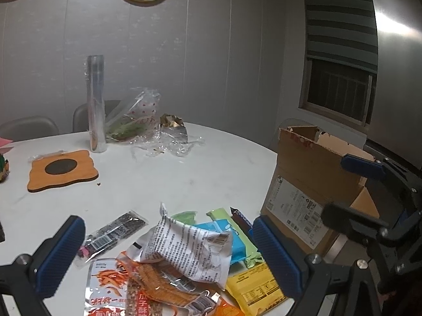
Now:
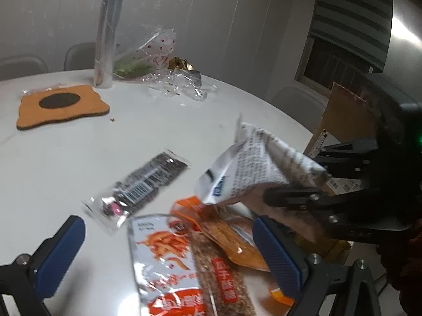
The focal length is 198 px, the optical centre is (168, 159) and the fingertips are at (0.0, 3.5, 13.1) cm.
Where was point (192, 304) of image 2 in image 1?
out of view
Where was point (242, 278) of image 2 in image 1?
[160, 308]
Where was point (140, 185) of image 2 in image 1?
[104, 238]
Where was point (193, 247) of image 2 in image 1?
[128, 282]
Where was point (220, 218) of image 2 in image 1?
[151, 264]
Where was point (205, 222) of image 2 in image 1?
[137, 267]
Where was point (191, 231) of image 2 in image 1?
[130, 271]
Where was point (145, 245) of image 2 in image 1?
[96, 277]
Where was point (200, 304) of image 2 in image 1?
out of view
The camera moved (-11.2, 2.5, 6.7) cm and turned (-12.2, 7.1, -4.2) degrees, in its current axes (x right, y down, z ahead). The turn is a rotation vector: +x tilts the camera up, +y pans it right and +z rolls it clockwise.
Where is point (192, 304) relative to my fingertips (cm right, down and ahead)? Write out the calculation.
Match in image 1: out of view, so can't triangulate
Estimated depth ≈ 12.3 cm
Right of the camera ≈ 1.9 cm
Down from the camera ≈ 11.3 cm
Offset = (right, down, depth) - fingertips = (1.9, 11.3, 12.3) - (0.0, 3.5, 13.1) = (1.9, 7.8, -0.8) cm
Between the fingers? no
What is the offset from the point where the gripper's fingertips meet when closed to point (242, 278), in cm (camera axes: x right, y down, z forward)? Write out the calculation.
Match in image 1: (160, 308)
Lens distortion: too large to triangulate
Estimated depth ≈ 14.5 cm
Right of the camera ≈ 6.6 cm
Down from the camera ≈ 10.7 cm
Offset = (right, down, depth) - fingertips = (6.6, 10.7, 14.5) - (0.0, 3.5, 13.1) = (6.6, 7.2, 1.4) cm
Between the fingers? no
